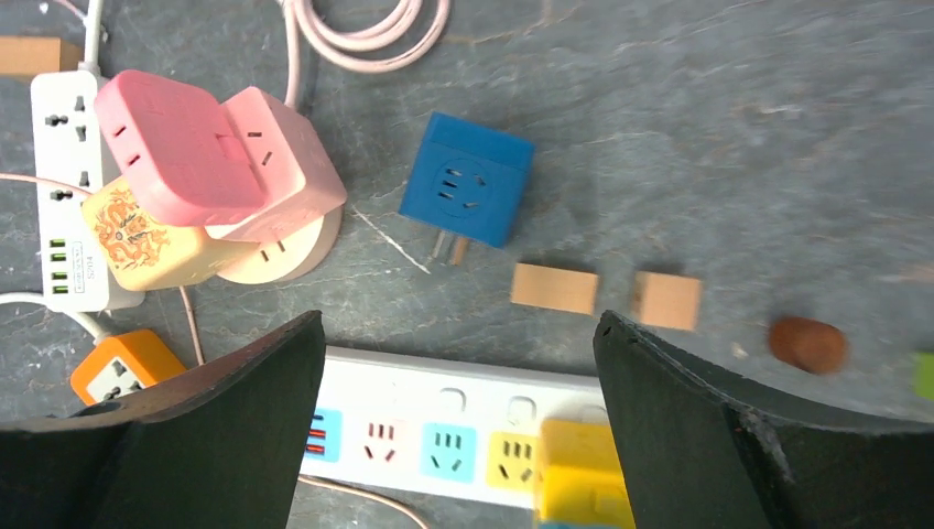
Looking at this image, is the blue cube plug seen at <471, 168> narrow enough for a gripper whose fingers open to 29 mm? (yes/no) No.
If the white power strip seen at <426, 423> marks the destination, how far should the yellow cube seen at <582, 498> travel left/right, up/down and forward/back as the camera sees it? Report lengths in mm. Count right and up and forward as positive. -77, +11, +71
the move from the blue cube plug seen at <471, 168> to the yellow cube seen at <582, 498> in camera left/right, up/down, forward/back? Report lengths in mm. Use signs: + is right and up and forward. +50, -158, -33
